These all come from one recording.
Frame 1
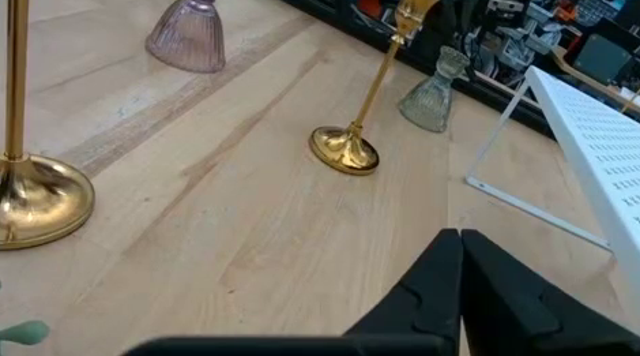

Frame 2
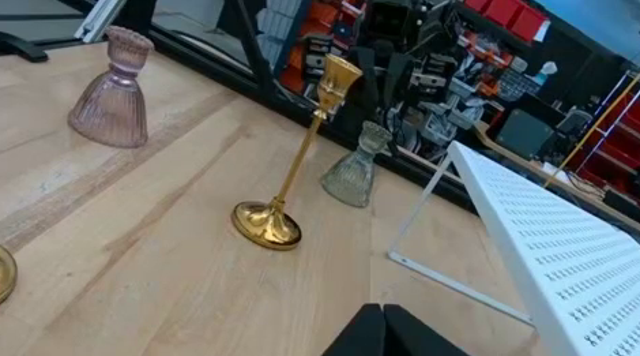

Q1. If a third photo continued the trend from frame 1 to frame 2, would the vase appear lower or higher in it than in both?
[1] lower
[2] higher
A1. [1] lower

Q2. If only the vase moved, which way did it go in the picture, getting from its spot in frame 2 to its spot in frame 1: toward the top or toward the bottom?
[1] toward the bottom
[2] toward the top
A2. [2] toward the top

